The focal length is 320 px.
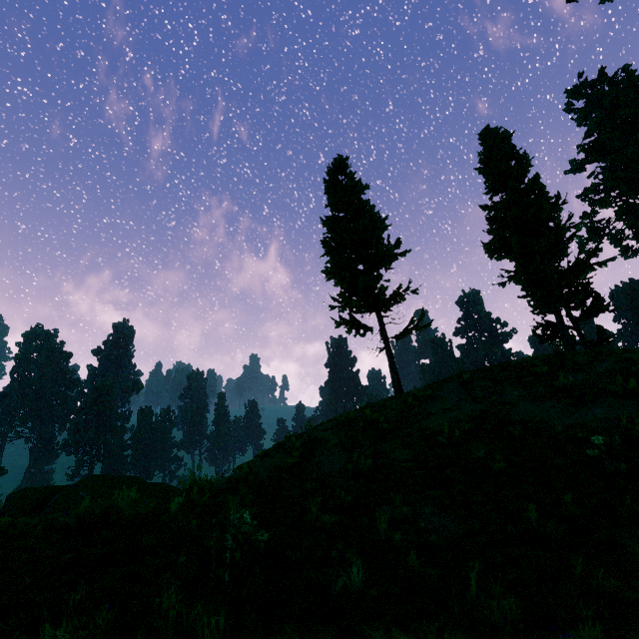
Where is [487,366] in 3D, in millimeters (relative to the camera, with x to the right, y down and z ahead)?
(7067, 1992, 13422)

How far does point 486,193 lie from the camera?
22312 millimetres

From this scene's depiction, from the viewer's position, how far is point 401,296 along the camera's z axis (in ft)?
61.4

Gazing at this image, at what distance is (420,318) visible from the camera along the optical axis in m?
16.6

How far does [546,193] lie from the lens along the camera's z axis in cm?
1795

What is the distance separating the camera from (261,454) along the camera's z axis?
37.7ft

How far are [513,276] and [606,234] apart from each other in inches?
1694

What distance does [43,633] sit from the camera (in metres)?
2.25

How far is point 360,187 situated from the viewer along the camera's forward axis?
20.7 meters

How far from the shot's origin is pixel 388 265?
61.9 feet

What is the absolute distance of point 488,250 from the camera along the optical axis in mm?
19984

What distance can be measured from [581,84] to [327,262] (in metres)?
66.7

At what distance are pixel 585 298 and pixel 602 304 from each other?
2.10m

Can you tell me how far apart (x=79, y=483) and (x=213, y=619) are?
1115 centimetres

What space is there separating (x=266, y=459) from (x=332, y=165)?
19.2 m

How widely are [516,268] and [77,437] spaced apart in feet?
326

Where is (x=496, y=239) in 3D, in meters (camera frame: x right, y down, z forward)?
(10.92, -4.95, 19.69)

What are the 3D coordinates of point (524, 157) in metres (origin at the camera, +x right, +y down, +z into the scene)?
(12.92, -10.22, 20.12)
